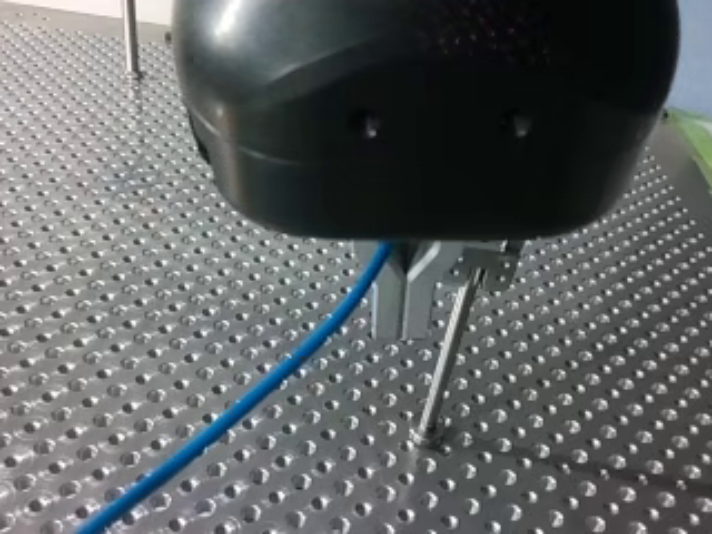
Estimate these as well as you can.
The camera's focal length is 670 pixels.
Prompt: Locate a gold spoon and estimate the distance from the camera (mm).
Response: I'd need a view that shows the gold spoon, and this one doesn't.

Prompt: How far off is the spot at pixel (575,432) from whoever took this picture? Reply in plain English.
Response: Depth: 362 millimeters.

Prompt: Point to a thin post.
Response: (448,357)

